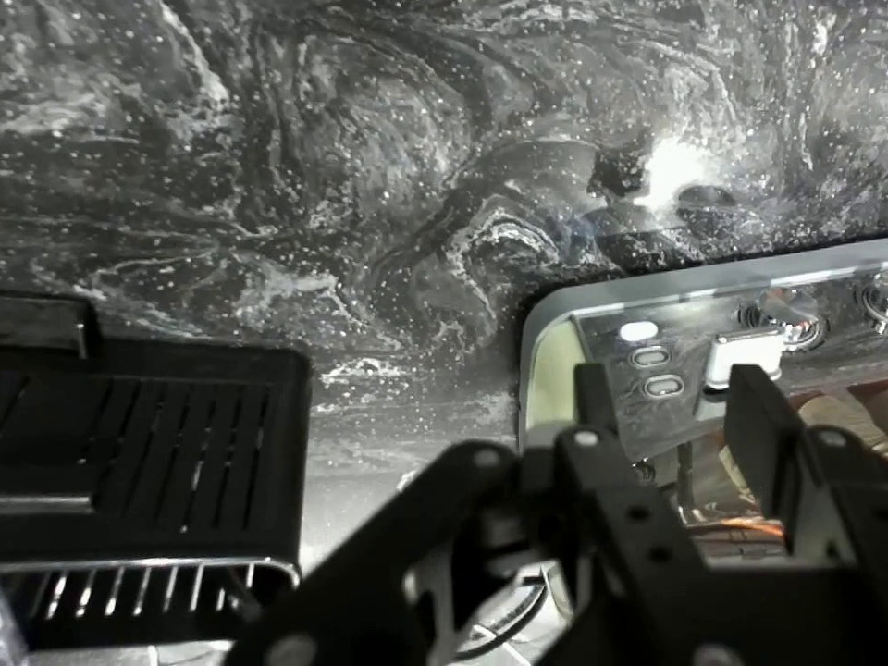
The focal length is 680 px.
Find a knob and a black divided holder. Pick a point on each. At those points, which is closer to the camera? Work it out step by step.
Knob: pixel (786, 306), depth ~ 29.2 cm
Black divided holder: pixel (129, 440), depth ~ 26.0 cm
Depths: 26.0 < 29.2
Closer to the camera: black divided holder
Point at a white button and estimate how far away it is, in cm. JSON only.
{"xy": [638, 331], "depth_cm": 29.8}
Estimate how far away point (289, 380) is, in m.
0.31
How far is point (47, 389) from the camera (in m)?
0.27
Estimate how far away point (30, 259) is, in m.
0.27
